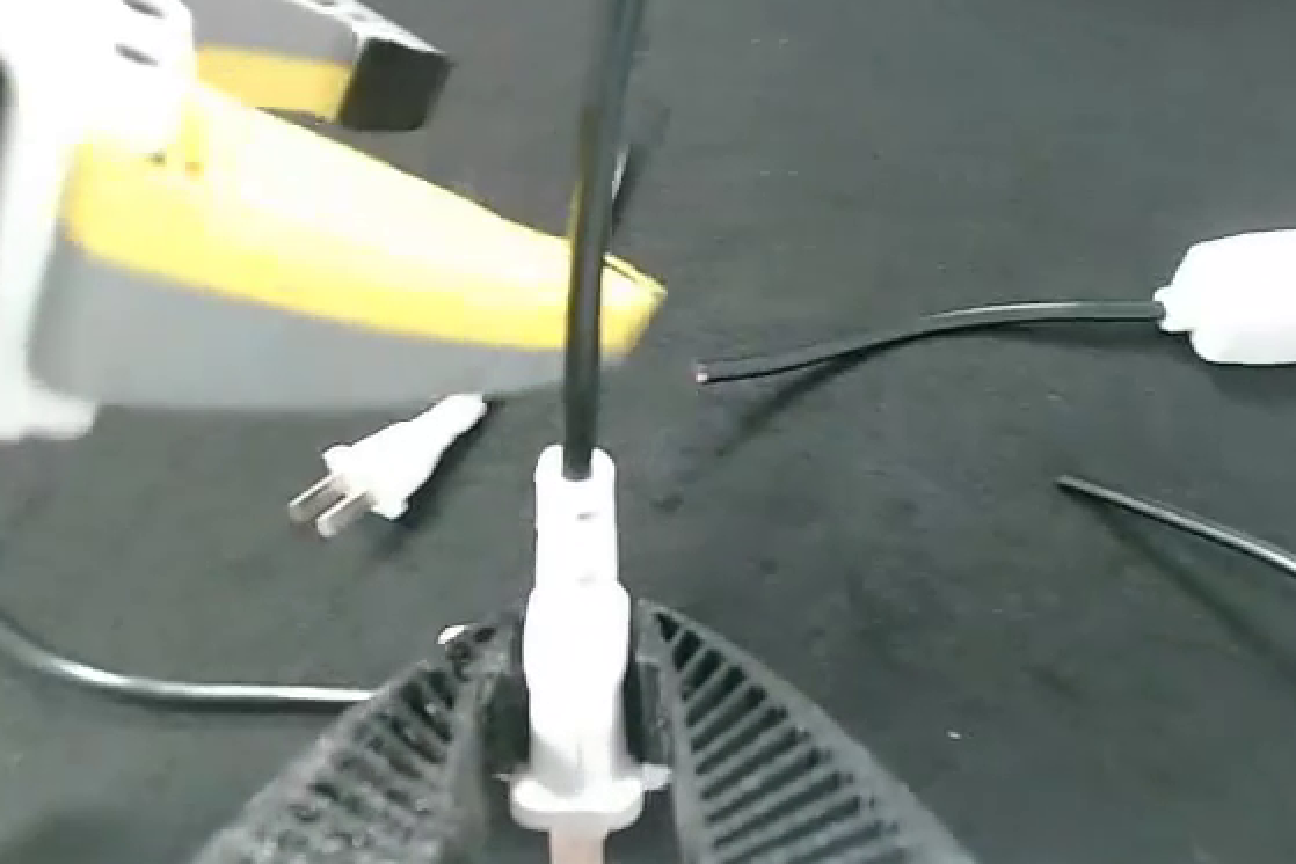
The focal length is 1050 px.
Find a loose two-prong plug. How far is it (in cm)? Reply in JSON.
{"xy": [383, 480], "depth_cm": 24.4}
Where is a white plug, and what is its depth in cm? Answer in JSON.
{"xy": [573, 559], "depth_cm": 11.8}
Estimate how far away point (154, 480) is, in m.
0.260
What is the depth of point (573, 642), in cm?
11.7
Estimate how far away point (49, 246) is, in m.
0.084
